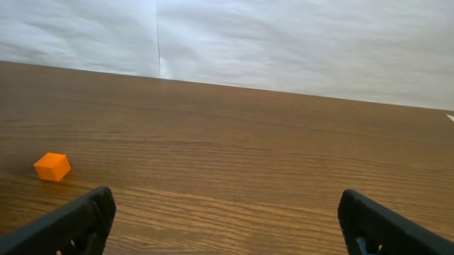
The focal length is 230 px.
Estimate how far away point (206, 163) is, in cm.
36.9
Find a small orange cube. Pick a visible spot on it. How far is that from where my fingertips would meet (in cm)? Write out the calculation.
Where the fingertips would meet: pixel (226, 201), depth ≈ 9.9 cm
Small orange cube: pixel (52, 167), depth ≈ 30.2 cm
Forward = object depth - fingertip depth = 30.2 - 9.9 = 20.3 cm
Right of the fingertips ≈ -22.7 cm
Down from the fingertips ≈ 1.9 cm
Distance = sqrt(forward^2 + right^2 + down^2) = sqrt(20.3^2 + (-22.7)^2 + 1.9^2) = 30.5 cm
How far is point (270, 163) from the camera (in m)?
0.380
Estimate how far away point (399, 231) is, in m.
0.067
